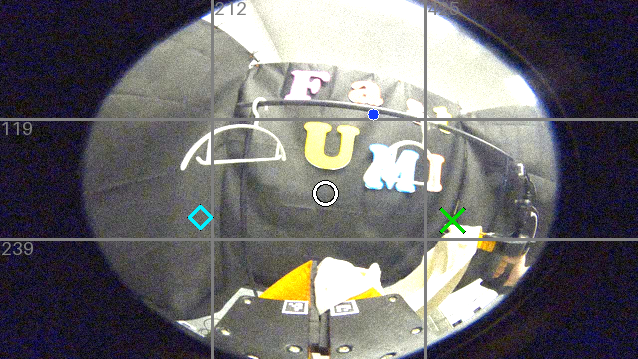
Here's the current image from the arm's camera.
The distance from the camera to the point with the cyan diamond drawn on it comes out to 724 mm.
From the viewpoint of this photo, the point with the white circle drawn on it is 971 mm away.
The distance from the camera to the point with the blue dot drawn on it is 920 mm.
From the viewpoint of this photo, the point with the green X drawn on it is 1037 mm away.
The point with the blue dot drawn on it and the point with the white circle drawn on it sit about 671 mm from each other.
